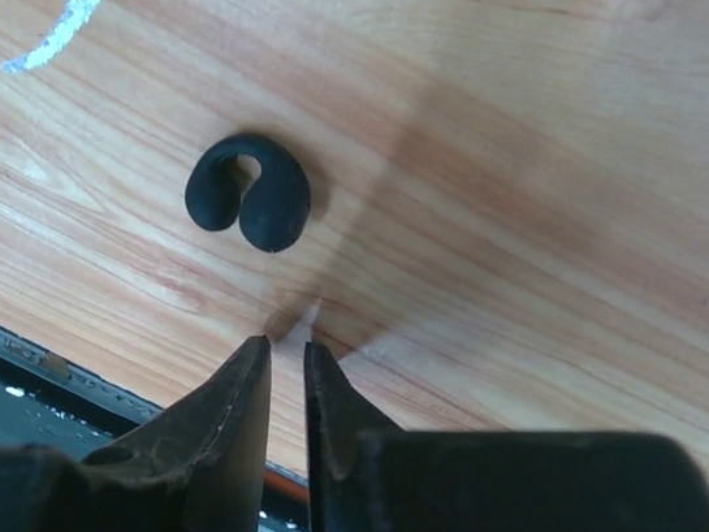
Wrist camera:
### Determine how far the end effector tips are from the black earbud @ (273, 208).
4.9cm

